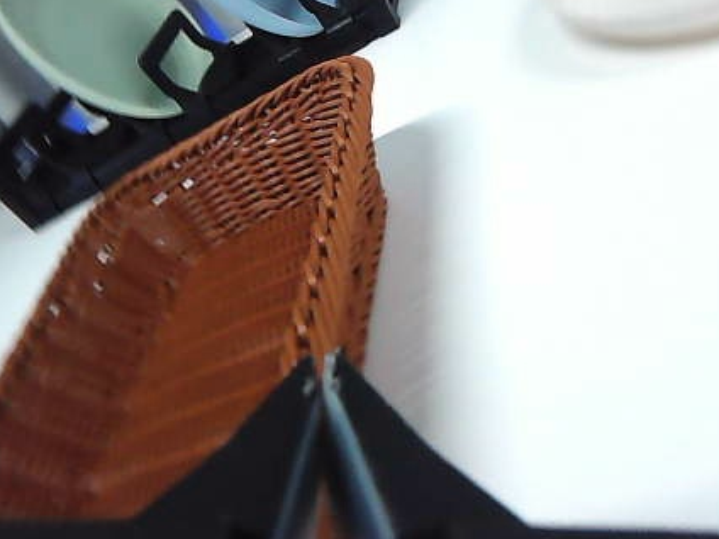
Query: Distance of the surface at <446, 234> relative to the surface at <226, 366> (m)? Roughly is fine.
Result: 0.12 m
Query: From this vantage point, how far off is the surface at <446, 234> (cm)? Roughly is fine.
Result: 34 cm
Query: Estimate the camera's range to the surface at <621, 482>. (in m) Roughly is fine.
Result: 0.22 m
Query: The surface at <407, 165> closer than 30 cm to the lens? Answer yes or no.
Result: no
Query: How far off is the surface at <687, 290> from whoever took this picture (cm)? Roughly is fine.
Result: 25 cm
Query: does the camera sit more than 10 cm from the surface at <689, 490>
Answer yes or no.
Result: yes
